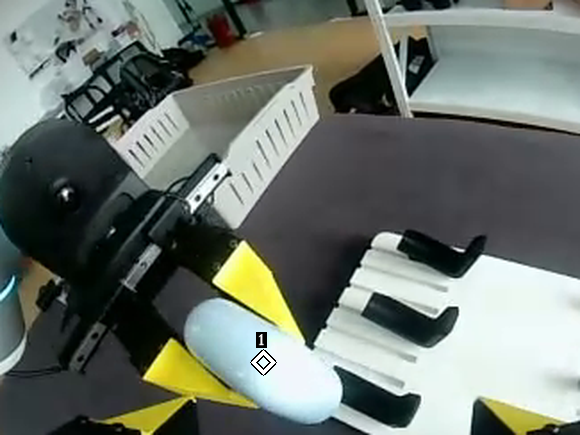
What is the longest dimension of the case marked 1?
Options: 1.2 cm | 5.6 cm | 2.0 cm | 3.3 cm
5.6 cm
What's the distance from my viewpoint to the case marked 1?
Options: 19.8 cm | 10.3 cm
10.3 cm
